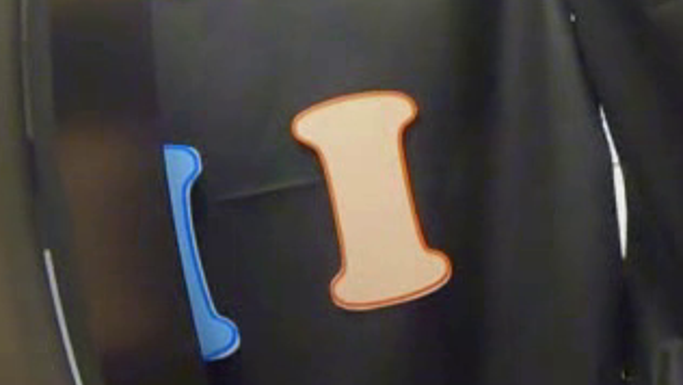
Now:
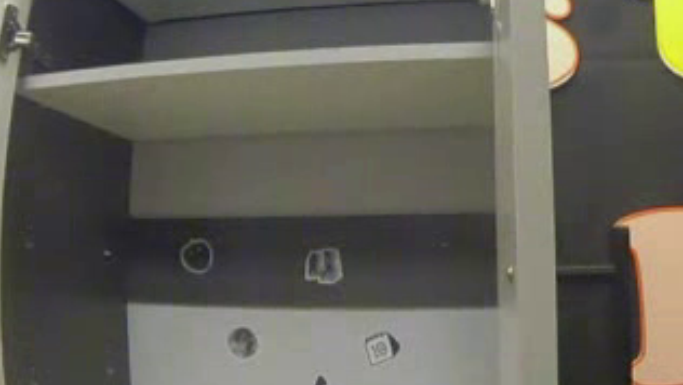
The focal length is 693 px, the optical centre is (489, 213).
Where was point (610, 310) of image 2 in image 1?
[302, 220]
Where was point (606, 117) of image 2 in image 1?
[278, 1]
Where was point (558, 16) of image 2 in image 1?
out of view
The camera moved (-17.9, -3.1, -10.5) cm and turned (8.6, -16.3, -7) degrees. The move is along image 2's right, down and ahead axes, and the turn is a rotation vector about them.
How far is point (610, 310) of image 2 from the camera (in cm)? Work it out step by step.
Same point in image 1: (302, 220)
Lens distortion: too large to triangulate
Estimated depth ≈ 101.2 cm
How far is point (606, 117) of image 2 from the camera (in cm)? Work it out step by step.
Same point in image 1: (278, 1)
Lens distortion: too large to triangulate
Estimated depth ≈ 108.7 cm
